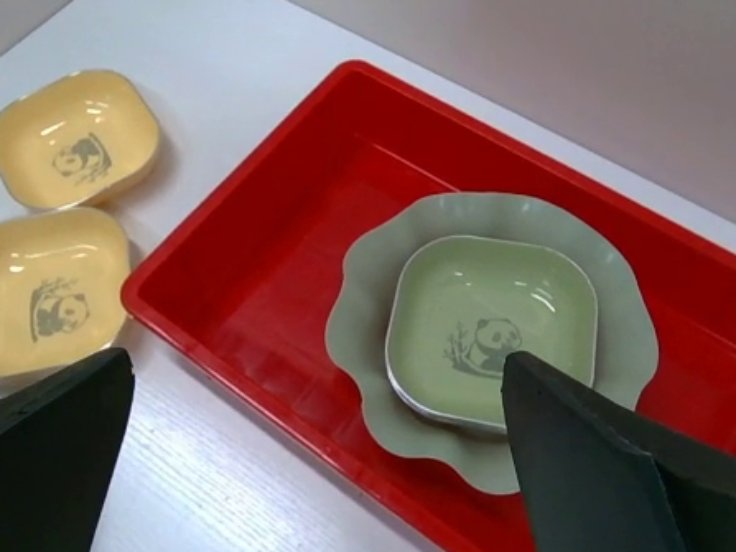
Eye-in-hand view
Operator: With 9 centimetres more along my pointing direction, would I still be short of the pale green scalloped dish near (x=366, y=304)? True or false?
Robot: true
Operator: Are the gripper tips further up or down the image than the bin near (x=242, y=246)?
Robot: down
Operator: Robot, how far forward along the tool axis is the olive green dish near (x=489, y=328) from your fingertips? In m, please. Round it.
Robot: 0.21 metres
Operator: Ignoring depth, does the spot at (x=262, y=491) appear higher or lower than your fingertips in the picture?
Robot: lower
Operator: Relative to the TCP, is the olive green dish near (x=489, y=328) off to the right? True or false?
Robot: true
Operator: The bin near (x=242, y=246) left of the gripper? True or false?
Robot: true
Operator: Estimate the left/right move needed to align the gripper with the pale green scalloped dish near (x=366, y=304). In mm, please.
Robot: right by 24 millimetres
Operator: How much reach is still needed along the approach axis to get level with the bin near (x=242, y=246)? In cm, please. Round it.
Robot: 29 centimetres
